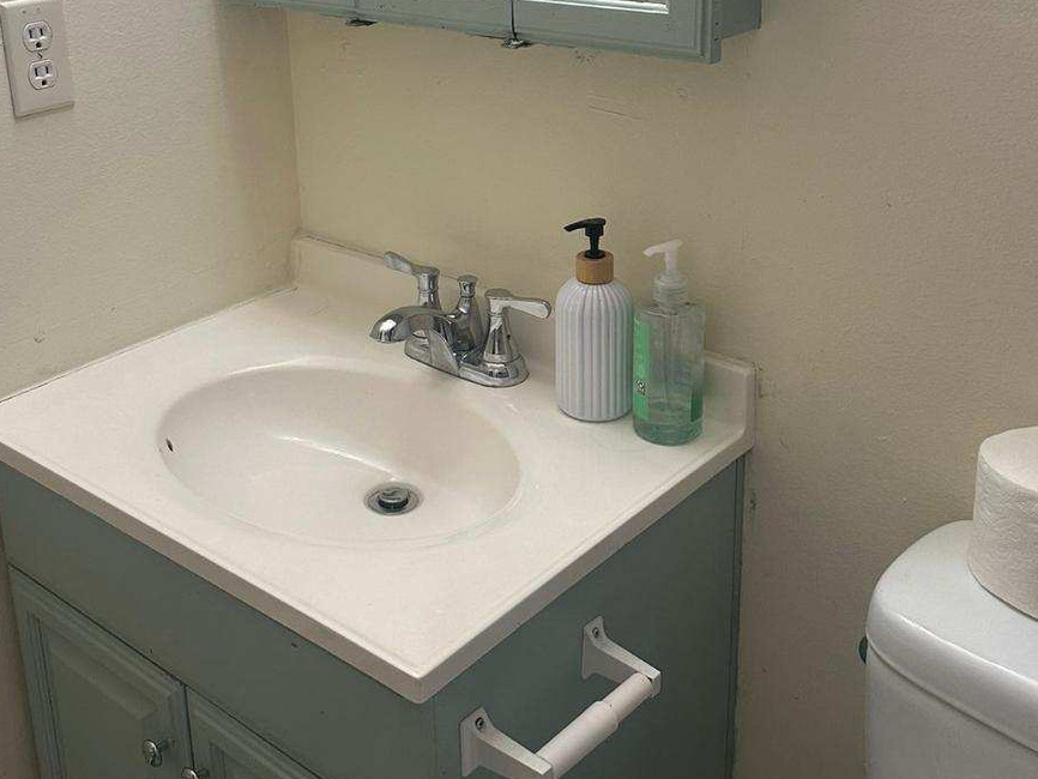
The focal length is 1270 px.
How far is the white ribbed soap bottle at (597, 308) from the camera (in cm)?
128.4
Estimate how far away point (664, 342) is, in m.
1.25
